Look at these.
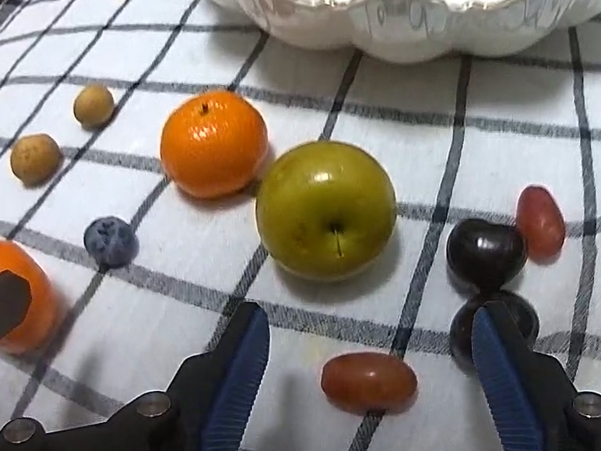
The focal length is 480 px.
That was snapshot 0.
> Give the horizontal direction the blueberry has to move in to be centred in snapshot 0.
right
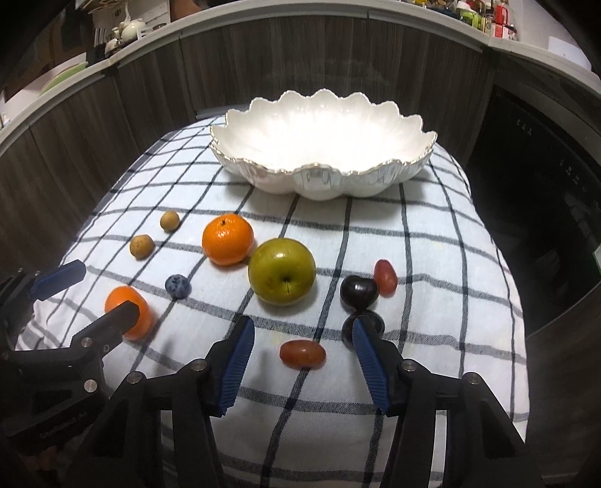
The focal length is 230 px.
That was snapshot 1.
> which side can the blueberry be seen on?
left
